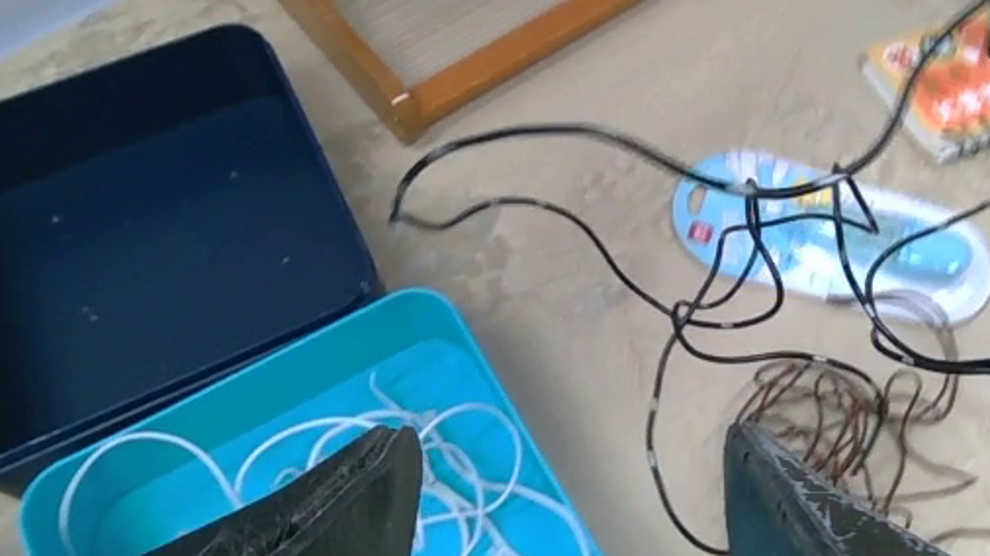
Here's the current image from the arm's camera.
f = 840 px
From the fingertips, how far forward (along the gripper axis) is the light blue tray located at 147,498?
Approx. 0.105 meters.
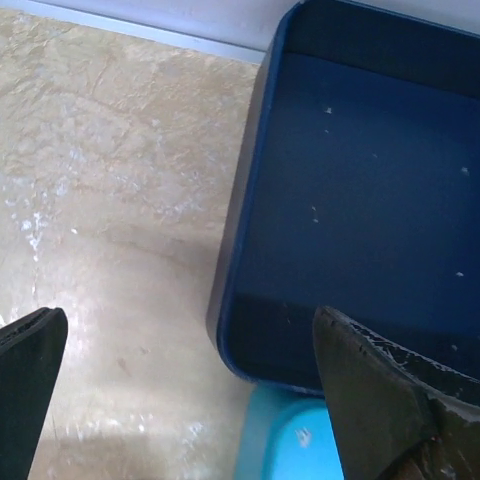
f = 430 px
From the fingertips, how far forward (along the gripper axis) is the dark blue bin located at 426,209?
Approx. 0.108 meters.
